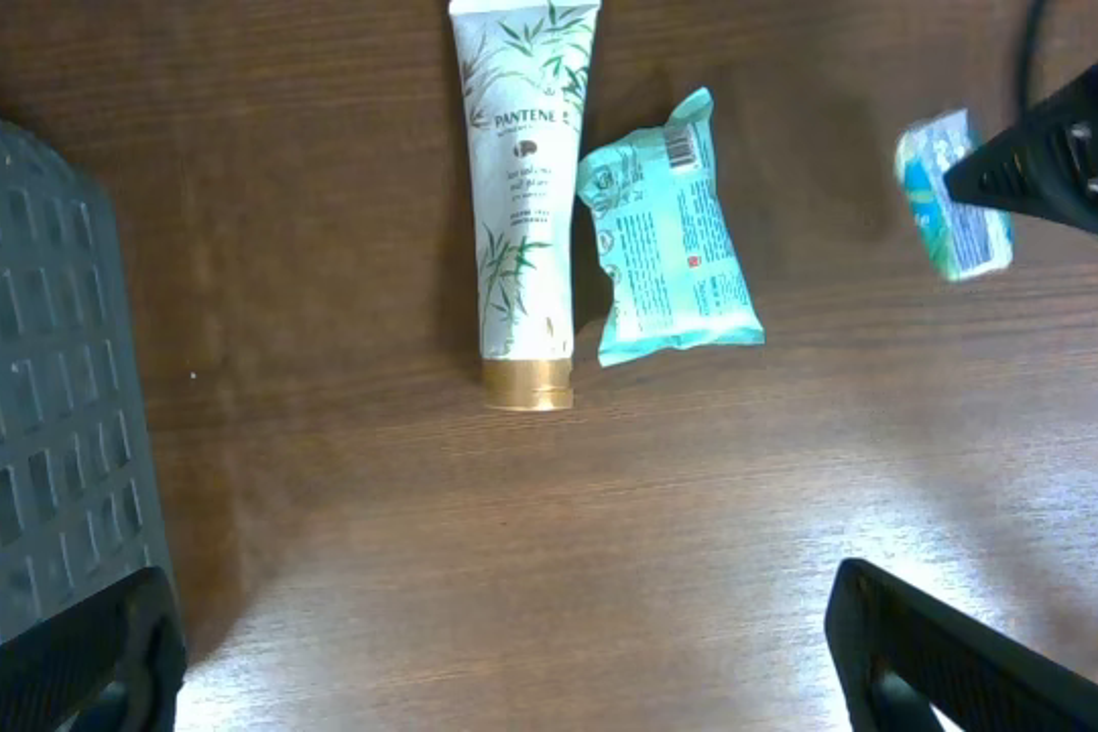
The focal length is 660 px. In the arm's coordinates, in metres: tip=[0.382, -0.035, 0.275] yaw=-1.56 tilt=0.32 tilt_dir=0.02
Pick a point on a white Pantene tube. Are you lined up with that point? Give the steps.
White Pantene tube: at (521, 37)
Where the gripper would land: (507, 371)
Error right in the picture ≈ 0.005 m
Error up in the picture ≈ 0.165 m
Picture right, in the arm's axes = (cos(yaw), sin(yaw)) = (cos(-1.56), sin(-1.56)) = (0.011, -1.000)
Picture up, in the arm's axes = (-sin(yaw), cos(yaw)) = (1.000, 0.011)
Move = error right × picture right + error up × picture up = 0.005 × (0.011, -1.000) + 0.165 × (1.000, 0.011) = (0.165, -0.003) m
New position = tip + move = (0.382, -0.035) + (0.165, -0.003) = (0.547, -0.038) m
Length of the move = √(0.165² + (-0.003)²) = 0.165 m
Lined up (within 0.02 m)? 0.165 ≥ 0.02, so no
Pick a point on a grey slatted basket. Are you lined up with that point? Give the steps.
Grey slatted basket: at (7, 491)
Where the gripper would land: (507, 371)
Error right in the picture ≈ -0.185 m
Error up in the picture ≈ -0.034 m
Picture right, in the arm's axes = (cos(yaw), sin(yaw)) = (cos(-1.56), sin(-1.56)) = (0.011, -1.000)
Picture up, in the arm's axes = (-sin(yaw), cos(yaw)) = (1.000, 0.011)
Move = error right × picture right + error up × picture up = -0.185 × (0.011, -1.000) + (-0.034) × (1.000, 0.011) = (-0.036, 0.185) m
New position = tip + move = (0.382, -0.035) + (-0.036, 0.185) = (0.346, 0.150) m
Length of the move = √((-0.036)² + 0.185²) = 0.188 m
Lined up (within 0.02 m)? 0.188 ≥ 0.02, so no
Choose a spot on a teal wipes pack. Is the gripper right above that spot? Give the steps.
Teal wipes pack: at (649, 192)
Where the gripper would land: (507, 371)
Error right in the picture ≈ 0.069 m
Error up in the picture ≈ 0.089 m
Picture right, in the arm's axes = (cos(yaw), sin(yaw)) = (cos(-1.56), sin(-1.56)) = (0.011, -1.000)
Picture up, in the arm's axes = (-sin(yaw), cos(yaw)) = (1.000, 0.011)
Move = error right × picture right + error up × picture up = 0.069 × (0.011, -1.000) + 0.089 × (1.000, 0.011) = (0.090, -0.068) m
New position = tip + move = (0.382, -0.035) + (0.090, -0.068) = (0.472, -0.103) m
Length of the move = √(0.090² + (-0.068)²) = 0.113 m
Lined up (within 0.02 m)? 0.113 ≥ 0.02, so no
